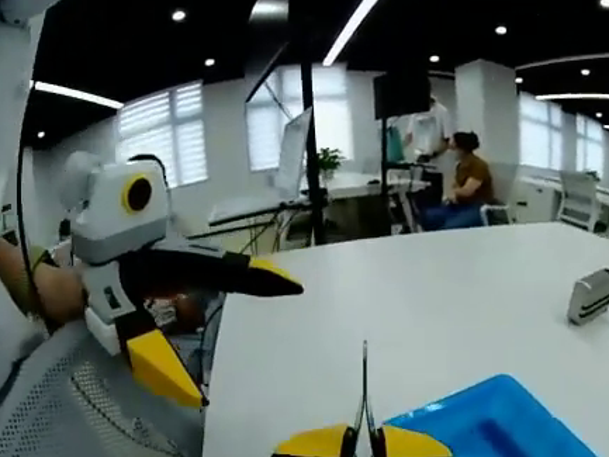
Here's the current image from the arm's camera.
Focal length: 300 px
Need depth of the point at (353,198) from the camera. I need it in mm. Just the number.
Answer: 2753
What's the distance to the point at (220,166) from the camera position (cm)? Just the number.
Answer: 425.5
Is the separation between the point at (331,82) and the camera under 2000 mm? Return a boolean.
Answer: False
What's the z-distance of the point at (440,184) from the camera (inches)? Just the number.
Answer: 86.6
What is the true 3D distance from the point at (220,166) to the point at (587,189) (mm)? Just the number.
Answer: 4473
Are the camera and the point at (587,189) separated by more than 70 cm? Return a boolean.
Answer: True
